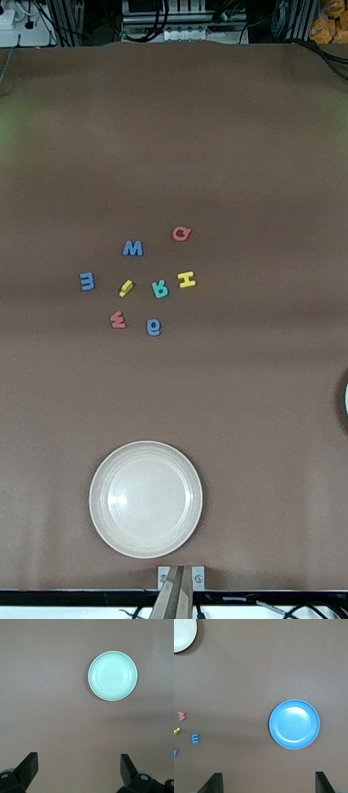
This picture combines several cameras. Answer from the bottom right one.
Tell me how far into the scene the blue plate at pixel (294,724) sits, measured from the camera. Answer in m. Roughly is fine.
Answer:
The depth is 0.63 m.
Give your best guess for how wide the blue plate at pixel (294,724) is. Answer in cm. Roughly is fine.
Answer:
20 cm or so.
